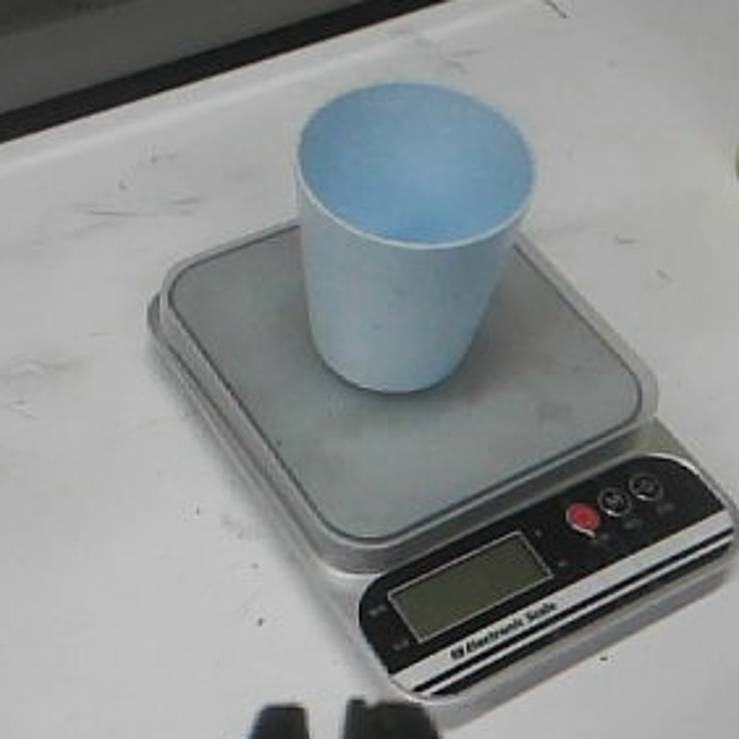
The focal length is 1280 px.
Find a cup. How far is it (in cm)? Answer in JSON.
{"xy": [412, 169], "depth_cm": 43.3}
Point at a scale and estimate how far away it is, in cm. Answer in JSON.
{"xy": [493, 522], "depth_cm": 43.7}
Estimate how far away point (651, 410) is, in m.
0.46
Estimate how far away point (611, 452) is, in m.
0.46
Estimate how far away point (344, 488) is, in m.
0.42
